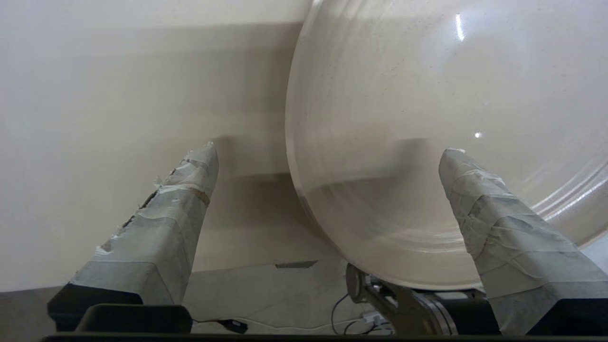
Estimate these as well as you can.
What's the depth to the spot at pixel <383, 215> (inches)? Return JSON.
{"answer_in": 6.5}

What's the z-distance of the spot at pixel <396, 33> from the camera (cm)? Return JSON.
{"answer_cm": 13.9}

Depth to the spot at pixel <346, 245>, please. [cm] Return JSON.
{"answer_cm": 16.0}

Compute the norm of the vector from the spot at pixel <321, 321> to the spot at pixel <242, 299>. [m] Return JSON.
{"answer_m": 0.473}

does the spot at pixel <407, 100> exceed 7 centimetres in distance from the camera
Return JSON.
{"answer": true}

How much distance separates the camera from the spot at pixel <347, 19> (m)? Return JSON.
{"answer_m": 0.132}

